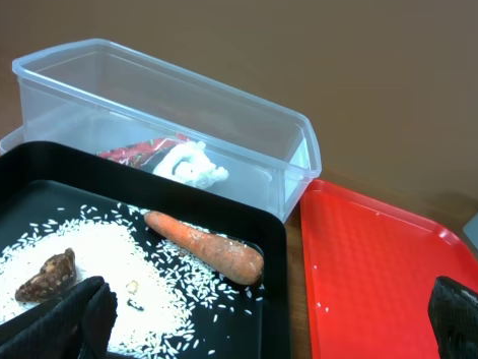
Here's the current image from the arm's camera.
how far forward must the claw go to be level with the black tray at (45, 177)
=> 0.227m
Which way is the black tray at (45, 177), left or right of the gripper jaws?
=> left
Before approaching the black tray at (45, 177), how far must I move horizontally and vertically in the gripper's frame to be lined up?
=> 0.231m left, then 0.074m down
